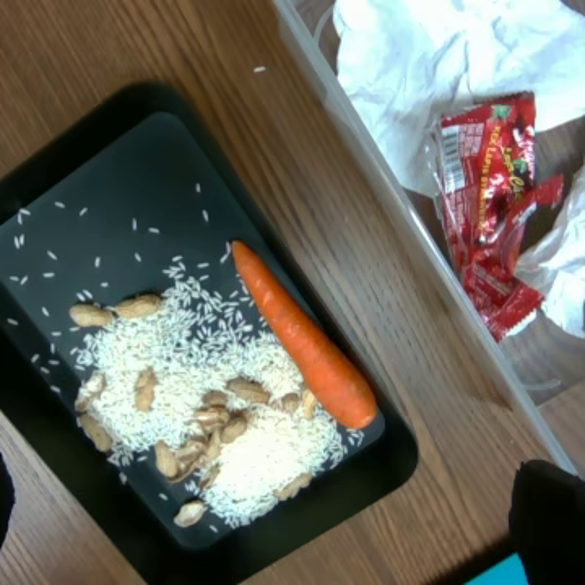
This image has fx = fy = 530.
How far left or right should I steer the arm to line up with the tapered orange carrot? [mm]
22mm right
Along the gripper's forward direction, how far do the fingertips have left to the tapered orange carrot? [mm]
200mm
